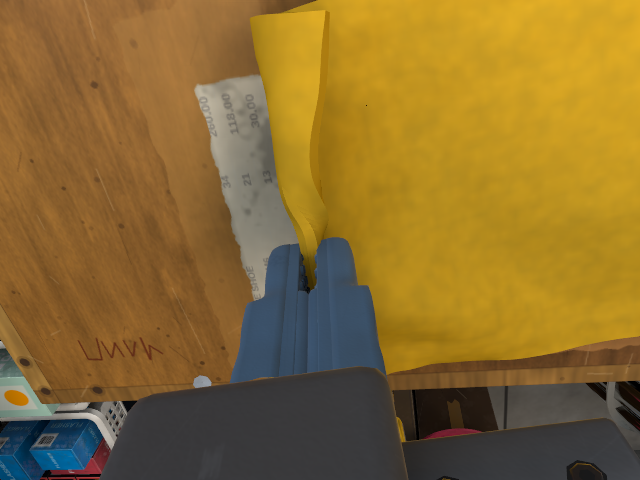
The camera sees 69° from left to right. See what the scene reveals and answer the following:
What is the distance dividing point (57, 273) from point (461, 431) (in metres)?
0.701

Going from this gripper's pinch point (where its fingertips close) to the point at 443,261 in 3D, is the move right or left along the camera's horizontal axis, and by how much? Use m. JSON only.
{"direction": "right", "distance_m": 0.051}

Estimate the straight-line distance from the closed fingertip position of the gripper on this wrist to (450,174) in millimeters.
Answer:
68

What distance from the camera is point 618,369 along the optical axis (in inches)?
8.86

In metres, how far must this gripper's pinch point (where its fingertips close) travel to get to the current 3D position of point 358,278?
0.026

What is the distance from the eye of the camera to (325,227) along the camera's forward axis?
0.490ft

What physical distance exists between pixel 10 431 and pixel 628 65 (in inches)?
19.92

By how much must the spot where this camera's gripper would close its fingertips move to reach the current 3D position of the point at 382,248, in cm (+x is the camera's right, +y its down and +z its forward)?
(2.6, -0.9, 2.4)

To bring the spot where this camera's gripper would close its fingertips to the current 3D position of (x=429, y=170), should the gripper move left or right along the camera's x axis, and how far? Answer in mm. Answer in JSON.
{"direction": "right", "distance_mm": 43}

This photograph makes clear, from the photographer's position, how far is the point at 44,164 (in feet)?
0.661

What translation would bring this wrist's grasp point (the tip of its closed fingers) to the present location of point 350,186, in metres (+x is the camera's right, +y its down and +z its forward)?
(0.012, -0.031, 0.010)

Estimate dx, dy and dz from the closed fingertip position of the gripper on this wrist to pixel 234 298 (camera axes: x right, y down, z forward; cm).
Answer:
(-4.0, 1.6, 6.9)

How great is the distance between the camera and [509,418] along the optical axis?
1255 mm

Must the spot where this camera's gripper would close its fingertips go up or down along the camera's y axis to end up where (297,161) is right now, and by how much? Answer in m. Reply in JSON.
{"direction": "up", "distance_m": 0.034}

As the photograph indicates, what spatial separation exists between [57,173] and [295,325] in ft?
0.485

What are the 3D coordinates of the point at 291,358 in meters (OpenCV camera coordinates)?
(-0.006, 0.026, 0.104)

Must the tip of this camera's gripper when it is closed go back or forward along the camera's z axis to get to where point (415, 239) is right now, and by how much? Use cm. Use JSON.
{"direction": "forward", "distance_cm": 2.9}

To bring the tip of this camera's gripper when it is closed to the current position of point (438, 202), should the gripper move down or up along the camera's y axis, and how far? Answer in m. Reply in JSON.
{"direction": "up", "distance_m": 0.027}

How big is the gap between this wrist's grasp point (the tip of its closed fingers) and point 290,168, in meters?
0.041

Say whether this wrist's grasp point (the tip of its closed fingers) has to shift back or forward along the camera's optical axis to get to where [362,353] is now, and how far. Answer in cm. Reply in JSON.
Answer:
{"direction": "back", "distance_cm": 5.7}
